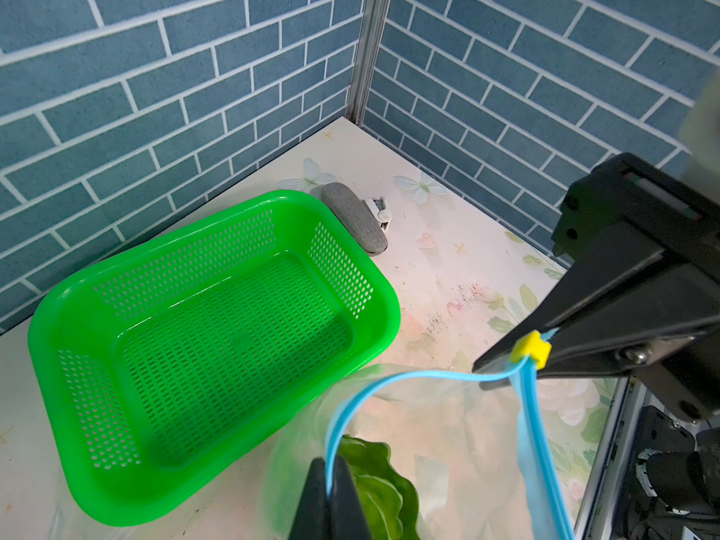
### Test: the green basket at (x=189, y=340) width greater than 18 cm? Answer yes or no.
yes

